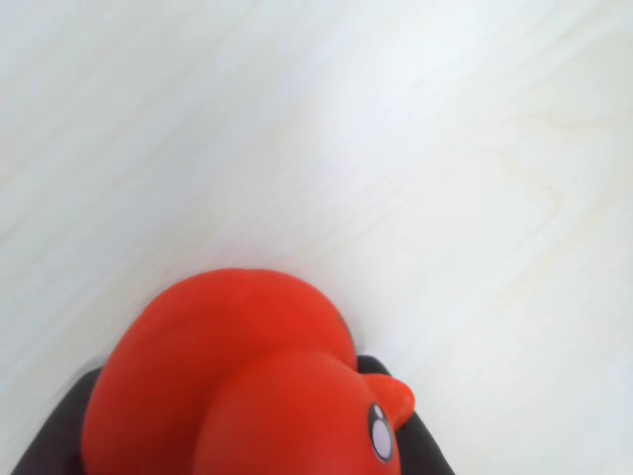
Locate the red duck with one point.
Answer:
(237, 387)

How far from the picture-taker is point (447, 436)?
0.117 meters
